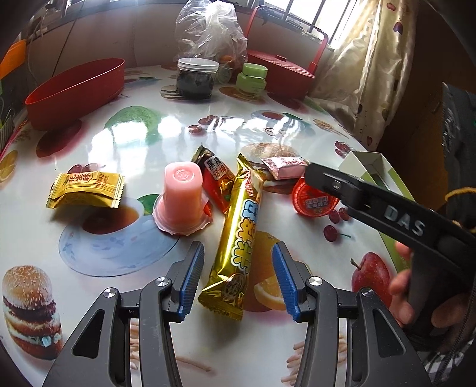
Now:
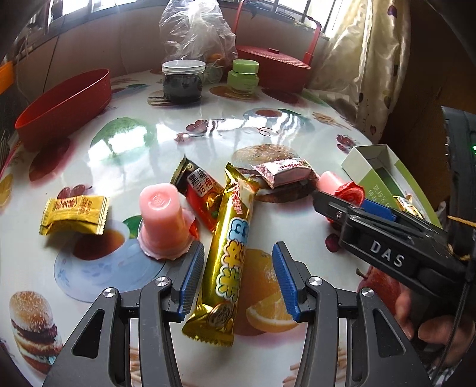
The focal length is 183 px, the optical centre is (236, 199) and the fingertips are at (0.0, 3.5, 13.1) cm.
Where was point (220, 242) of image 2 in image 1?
[234, 219]
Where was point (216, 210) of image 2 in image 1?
[228, 194]
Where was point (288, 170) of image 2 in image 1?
[291, 165]
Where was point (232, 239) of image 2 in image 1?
[245, 217]
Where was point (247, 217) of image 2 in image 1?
[258, 201]
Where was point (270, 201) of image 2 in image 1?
[275, 192]
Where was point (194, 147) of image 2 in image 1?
[206, 139]
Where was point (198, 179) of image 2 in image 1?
[214, 165]
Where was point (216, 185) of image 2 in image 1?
[229, 172]
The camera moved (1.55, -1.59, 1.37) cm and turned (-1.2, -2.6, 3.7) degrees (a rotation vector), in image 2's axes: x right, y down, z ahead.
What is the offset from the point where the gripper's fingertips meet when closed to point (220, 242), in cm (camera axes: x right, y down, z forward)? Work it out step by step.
Same point in image 1: (234, 219)
Lens distortion: small
With the camera's turn undone = (234, 219) rotated by (1.2, 2.6, -3.7) degrees = (243, 215)
Disparity in y = 215 - 242 = -27 px
Pixels from centre = 215 - 199 = 16 px
Depth = (focal length × move down - pixels from centre × move ahead) / disparity = (183 × (-1.59) - 16 × 1.37) / (-27) = (-290.97 - 21.92) / (-27) = -312.89 / (-27) = 11.6 cm
Right of the camera = (x - centre x) × depth / focal length = (220 - 236) × 11.6 / 183 = -1.0 cm
Down from the camera = (y - centre y) × depth / focal length = (242 - 199) × 11.6 / 183 = 2.7 cm
Offset = (right, down, depth) - fingertips = (-1.0, 2.7, 11.6) - (0.0, 3.5, 13.1) = (-1.0, -0.8, -1.5) cm
Between the fingers? maybe
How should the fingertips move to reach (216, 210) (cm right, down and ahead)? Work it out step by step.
Same point in image 1: (228, 194)
Lens distortion: small
With the camera's turn undone = (228, 194) rotated by (1.2, 2.6, -3.7) degrees = (236, 190)
Disparity in x = 236 - 216 = 20 px
Pixels from centre = 236 - 236 = 0 px
Depth = (focal length × move right - pixels from centre × move ahead) / disparity = (183 × 1.55 - 0 × 1.37) / 20 = (283.65 - 0) / 20 = 283.65 / 20 = 14.2 cm
Right of the camera = (x - centre x) × depth / focal length = (216 - 236) × 14.2 / 183 = -1.6 cm
Down from the camera = (y - centre y) × depth / focal length = (210 - 199) × 14.2 / 183 = 0.9 cm
Offset = (right, down, depth) - fingertips = (-1.6, 0.9, 14.2) - (0.0, 3.5, 13.1) = (-1.6, -2.6, 1.1) cm
Between the fingers? no
